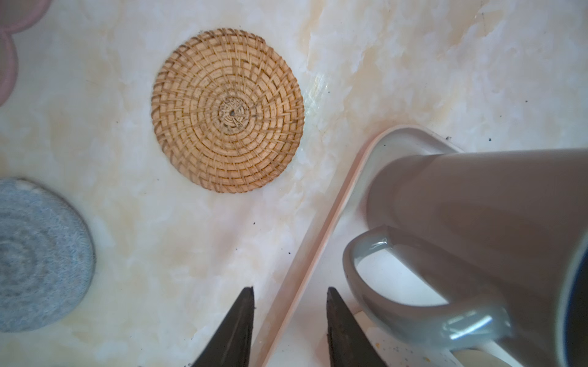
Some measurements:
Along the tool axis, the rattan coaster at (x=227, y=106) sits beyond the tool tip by 9.4 cm.
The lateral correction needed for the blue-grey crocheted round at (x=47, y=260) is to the left.
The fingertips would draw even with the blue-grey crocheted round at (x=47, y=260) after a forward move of 4.7 cm.
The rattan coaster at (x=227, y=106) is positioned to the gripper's left.
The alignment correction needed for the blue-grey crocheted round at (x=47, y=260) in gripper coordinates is 17.1 cm left and 2.7 cm down.
